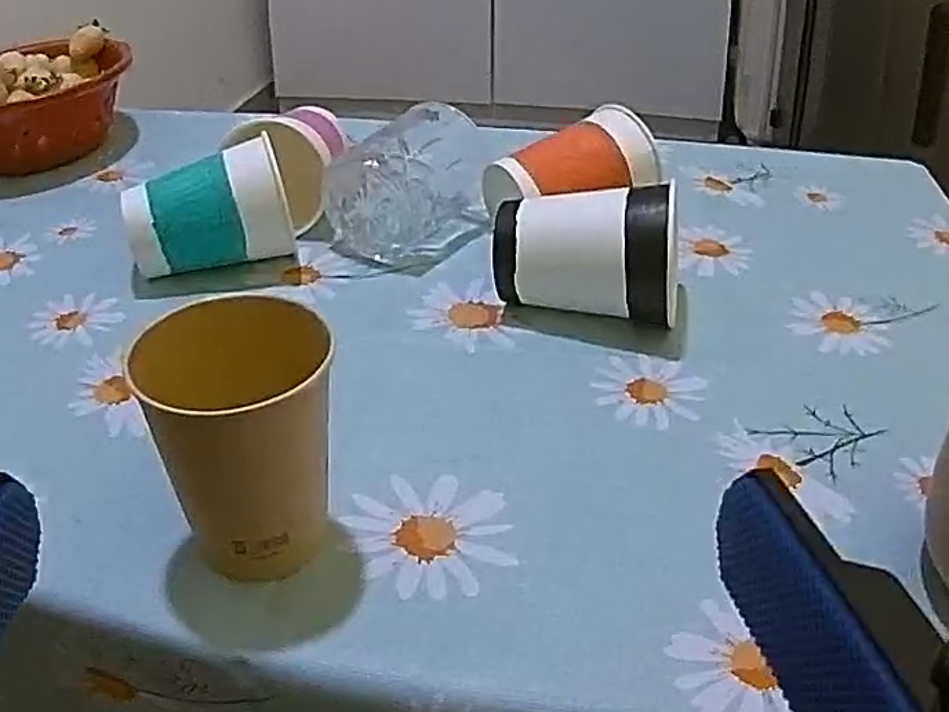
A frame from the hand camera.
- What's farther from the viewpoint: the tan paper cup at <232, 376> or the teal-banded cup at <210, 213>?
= teal-banded cup
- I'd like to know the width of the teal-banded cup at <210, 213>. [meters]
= 0.061
